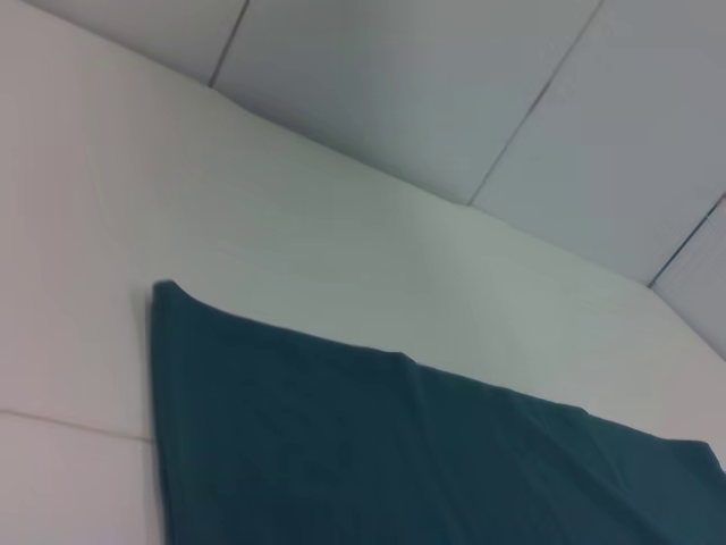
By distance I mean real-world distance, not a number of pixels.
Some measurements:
The distance separating pixel (135, 42) and pixel (256, 320) is roughly 48.7cm.
The distance of pixel (463, 97) from pixel (465, 493) is about 62.1cm.
The segment joining pixel (495, 449) and pixel (43, 350) has a length of 28.8cm.
The range offset of pixel (256, 320) beyond pixel (43, 350) is 11.5cm.
The depth gap between pixel (465, 493) and the farther pixel (135, 42) is 38.4cm.
As for pixel (667, 379) and pixel (495, 449), the farther away is pixel (667, 379).
The photo places pixel (463, 97) at a depth of 90.6cm.
